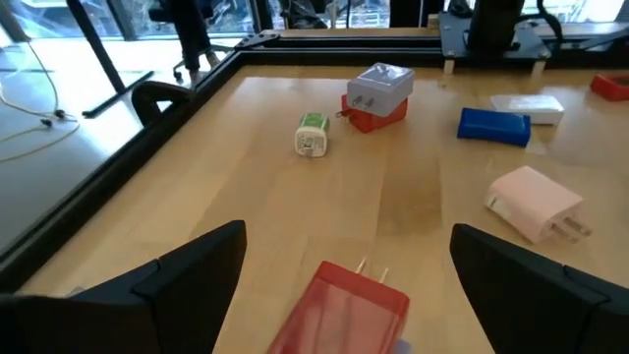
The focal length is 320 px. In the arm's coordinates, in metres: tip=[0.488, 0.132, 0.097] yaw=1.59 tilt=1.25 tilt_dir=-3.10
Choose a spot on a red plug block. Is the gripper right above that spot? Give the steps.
Red plug block: at (610, 87)
Spot straight below the gripper: (349, 306)
Offset right in the picture: about 0.301 m
Offset up in the picture: about 0.253 m
Picture right, in the arm's axes = (cos(yaw), sin(yaw)) = (cos(1.59), sin(1.59)) = (-0.019, 1.000)
Picture up, in the arm's axes = (-sin(yaw), cos(yaw)) = (-1.000, -0.019)
Move = offset right * picture right + offset up * picture up = 0.301 * (-0.019, 1.000) + 0.253 * (-1.000, -0.019) = (-0.259, 0.296) m
Target = tip + move = (0.488, 0.132) + (-0.259, 0.296) = (0.229, 0.428) m
Distance to move = sqrt((-0.259)^2 + 0.296^2) = 0.393 m
Lined up (within 0.02 m)? 0.393 >= 0.02, so no
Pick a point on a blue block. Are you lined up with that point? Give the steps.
Blue block: at (492, 126)
Spot straight below the gripper: (349, 306)
Offset right in the picture: about 0.151 m
Offset up in the picture: about 0.191 m
Picture right, in the arm's axes = (cos(yaw), sin(yaw)) = (cos(1.59), sin(1.59)) = (-0.019, 1.000)
Picture up, in the arm's axes = (-sin(yaw), cos(yaw)) = (-1.000, -0.019)
Move = offset right * picture right + offset up * picture up = 0.151 * (-0.019, 1.000) + 0.191 * (-1.000, -0.019) = (-0.194, 0.147) m
Target = tip + move = (0.488, 0.132) + (-0.194, 0.147) = (0.294, 0.279) m
Distance to move = sqrt((-0.194)^2 + 0.147^2) = 0.243 m
Lined up (within 0.02 m)? 0.243 >= 0.02, so no
